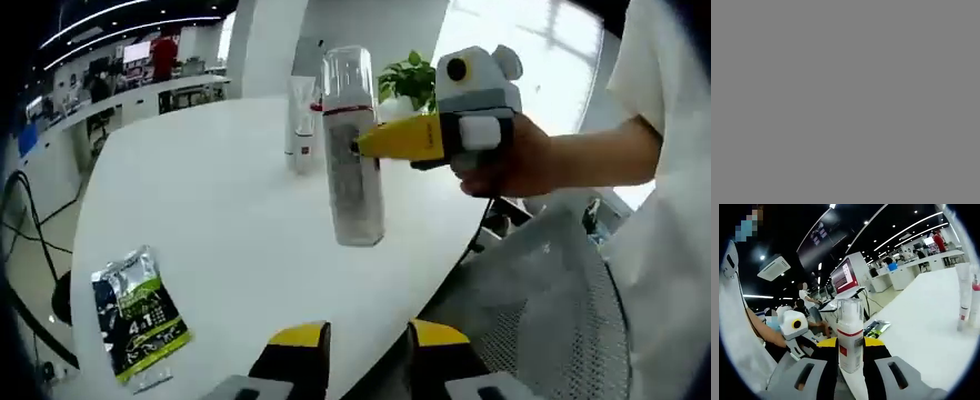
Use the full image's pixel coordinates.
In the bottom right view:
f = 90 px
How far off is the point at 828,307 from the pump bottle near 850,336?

Approx. 0.52 m

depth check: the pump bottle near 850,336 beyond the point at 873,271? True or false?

False

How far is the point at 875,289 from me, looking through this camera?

Approx. 4.15 m

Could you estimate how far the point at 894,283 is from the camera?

Approx. 2.73 m

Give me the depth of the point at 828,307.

Approx. 0.59 m

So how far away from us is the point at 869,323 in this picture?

Approx. 0.46 m

